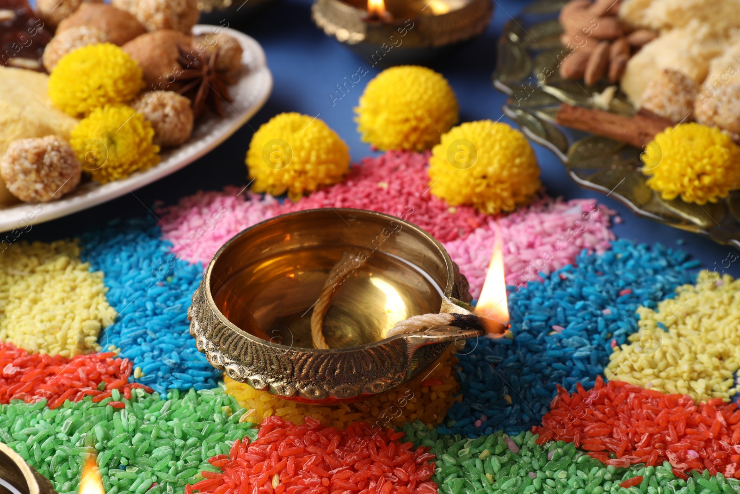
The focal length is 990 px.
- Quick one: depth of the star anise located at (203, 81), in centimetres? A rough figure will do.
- Roughly 27 centimetres
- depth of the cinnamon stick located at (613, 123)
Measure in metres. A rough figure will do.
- Roughly 0.26 metres
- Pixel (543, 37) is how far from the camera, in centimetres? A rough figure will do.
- Roughly 30 centimetres
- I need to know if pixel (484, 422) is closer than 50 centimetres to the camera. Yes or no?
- Yes
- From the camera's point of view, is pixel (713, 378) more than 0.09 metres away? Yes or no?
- Yes
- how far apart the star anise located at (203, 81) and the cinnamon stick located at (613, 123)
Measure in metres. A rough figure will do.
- Roughly 0.11 metres
